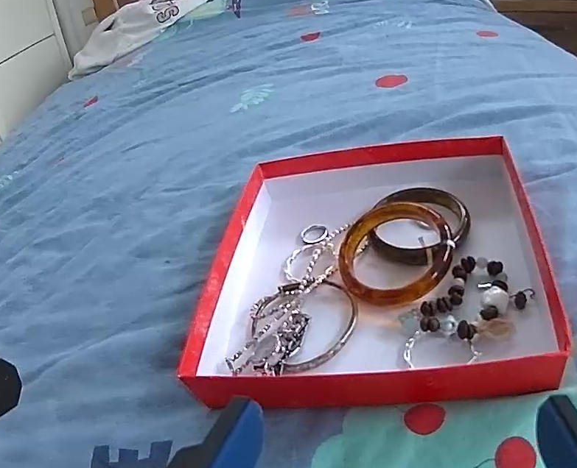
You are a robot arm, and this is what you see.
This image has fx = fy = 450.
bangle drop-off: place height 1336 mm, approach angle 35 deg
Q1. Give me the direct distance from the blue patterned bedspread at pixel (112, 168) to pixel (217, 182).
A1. About 0.213 m.

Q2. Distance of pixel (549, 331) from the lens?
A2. About 0.208 m.

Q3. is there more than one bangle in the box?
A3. Yes, several bangles.

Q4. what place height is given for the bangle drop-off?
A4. 1336 mm

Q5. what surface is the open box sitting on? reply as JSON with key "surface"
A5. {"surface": "bed with blue patterned bedding"}

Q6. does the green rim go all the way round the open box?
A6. It does, but the rim is red, not green.

